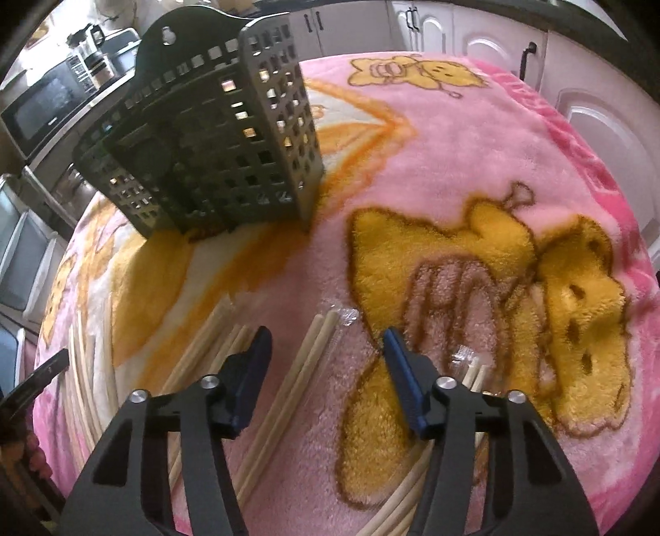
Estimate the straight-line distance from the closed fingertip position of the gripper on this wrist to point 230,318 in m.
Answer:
0.058

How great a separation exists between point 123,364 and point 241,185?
16.0 centimetres

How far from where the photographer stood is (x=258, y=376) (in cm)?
9.6

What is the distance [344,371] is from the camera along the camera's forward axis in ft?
0.368

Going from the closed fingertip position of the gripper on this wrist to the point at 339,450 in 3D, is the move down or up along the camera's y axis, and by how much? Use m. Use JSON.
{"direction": "down", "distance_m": 0.045}

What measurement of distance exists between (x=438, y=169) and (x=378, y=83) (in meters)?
0.188

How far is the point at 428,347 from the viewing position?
10.9cm

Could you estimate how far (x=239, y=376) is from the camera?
0.269 ft

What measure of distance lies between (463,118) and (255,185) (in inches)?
8.17

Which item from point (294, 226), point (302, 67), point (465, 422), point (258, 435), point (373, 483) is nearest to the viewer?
point (465, 422)

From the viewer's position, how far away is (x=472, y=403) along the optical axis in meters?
0.063

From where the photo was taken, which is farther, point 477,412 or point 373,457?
point 373,457

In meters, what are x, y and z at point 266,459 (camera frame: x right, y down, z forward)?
(-0.030, 0.092, 0.096)

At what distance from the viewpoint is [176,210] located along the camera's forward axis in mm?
161

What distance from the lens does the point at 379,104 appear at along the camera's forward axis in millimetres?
221

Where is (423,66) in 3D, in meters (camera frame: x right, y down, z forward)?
(0.149, -0.319, 0.277)

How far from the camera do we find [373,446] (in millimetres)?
92

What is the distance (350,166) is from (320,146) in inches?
1.59

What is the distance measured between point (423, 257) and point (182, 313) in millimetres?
153

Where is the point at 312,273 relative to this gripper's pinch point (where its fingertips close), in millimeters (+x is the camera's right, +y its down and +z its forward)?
(-10, -35, 11)

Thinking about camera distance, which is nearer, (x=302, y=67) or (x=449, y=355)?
(x=449, y=355)

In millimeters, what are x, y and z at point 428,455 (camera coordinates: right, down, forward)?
(45, 82, 84)

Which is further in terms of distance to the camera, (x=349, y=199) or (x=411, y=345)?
(x=349, y=199)

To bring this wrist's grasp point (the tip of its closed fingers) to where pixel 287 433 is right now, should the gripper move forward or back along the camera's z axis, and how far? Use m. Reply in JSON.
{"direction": "back", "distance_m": 0.027}

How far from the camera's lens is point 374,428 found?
0.096m

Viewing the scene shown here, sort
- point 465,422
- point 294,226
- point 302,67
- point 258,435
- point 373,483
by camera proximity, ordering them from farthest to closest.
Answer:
point 302,67
point 294,226
point 258,435
point 373,483
point 465,422

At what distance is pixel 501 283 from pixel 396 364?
7.4 cm
